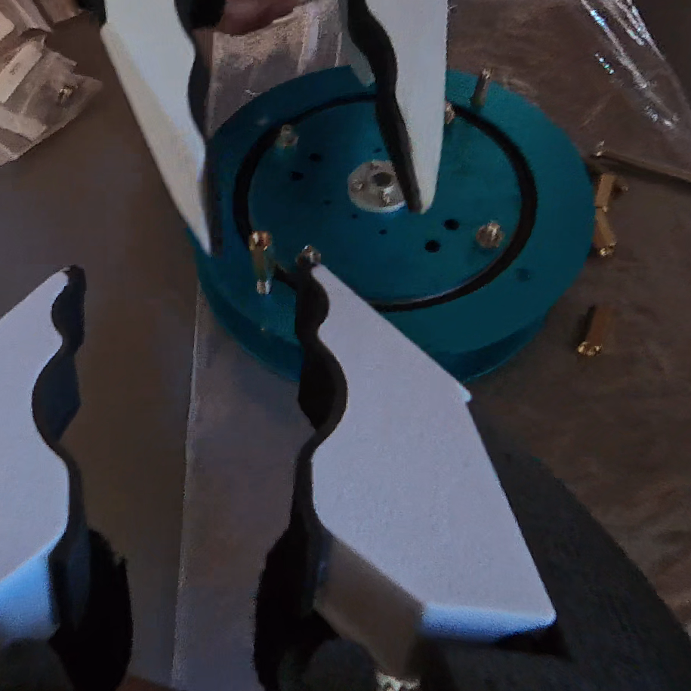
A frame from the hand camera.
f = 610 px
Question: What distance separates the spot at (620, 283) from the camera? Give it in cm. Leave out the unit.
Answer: 21.4

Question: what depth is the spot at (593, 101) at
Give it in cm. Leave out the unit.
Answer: 25.3

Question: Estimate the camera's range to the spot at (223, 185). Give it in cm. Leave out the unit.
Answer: 19.3

